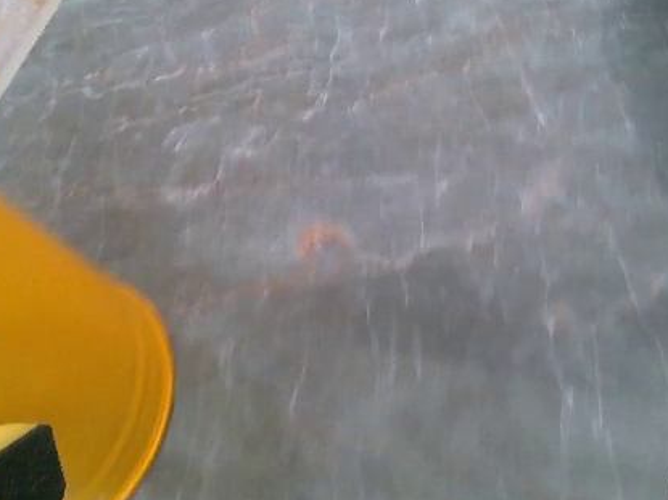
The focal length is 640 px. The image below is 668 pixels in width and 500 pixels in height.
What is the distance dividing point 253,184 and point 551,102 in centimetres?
11.1

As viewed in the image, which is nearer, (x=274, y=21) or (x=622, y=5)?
(x=622, y=5)

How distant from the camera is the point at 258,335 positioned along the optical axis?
8.09 inches

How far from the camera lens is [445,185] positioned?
0.21 m

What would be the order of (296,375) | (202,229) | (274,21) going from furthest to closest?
1. (274,21)
2. (202,229)
3. (296,375)

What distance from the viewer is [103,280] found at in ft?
0.66

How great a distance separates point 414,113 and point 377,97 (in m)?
0.02

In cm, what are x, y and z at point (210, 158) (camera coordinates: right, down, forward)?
(-4.7, -3.5, 24.4)

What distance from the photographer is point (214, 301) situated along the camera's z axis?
215 millimetres

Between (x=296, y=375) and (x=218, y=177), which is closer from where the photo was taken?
(x=296, y=375)

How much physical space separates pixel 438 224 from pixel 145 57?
0.16 m

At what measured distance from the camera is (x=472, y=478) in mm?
171

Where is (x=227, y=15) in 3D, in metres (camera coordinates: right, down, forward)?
(-0.047, -0.104, 0.279)

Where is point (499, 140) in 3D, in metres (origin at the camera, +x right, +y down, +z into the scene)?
(0.058, -0.038, 0.216)

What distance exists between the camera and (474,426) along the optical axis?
0.580ft

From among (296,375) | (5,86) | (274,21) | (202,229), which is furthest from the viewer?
(5,86)

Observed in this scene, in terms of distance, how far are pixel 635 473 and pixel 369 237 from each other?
10.3 cm

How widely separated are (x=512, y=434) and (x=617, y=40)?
147 mm

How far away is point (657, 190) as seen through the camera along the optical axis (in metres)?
0.19

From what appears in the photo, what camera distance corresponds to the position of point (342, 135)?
233 mm

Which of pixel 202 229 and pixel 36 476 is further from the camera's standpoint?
pixel 202 229

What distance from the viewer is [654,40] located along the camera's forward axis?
21.9 centimetres

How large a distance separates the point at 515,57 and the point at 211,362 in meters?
0.15
